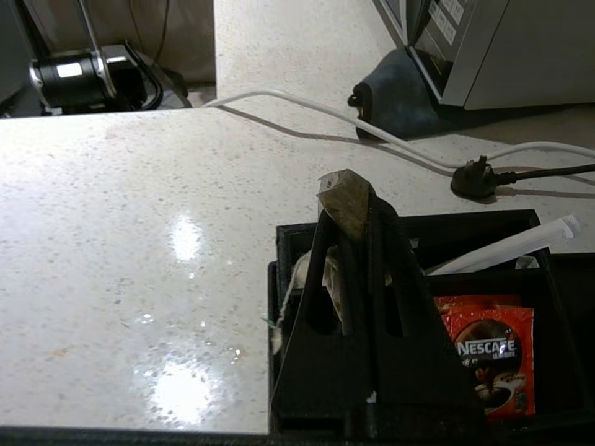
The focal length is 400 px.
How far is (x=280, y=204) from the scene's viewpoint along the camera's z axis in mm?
345

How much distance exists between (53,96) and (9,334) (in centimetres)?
106.1

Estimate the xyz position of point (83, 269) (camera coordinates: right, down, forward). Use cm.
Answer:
(-15.6, 3.5, 30.6)

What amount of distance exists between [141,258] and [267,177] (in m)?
0.123

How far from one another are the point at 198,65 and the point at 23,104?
2.037 ft

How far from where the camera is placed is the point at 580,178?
386 mm

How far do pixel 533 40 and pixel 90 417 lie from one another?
17.74 inches

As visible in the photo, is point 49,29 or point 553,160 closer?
point 553,160

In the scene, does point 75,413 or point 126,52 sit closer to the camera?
point 75,413

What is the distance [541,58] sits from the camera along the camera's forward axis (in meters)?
0.361

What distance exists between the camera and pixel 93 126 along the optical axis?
15.48 inches

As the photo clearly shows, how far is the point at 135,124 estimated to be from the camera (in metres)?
0.394

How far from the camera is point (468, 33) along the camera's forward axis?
13.10 inches

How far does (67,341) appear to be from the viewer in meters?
0.278

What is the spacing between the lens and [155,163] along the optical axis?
14.37 inches

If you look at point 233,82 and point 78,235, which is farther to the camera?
point 233,82

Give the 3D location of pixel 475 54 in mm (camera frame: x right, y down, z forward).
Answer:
(161, -152, 350)
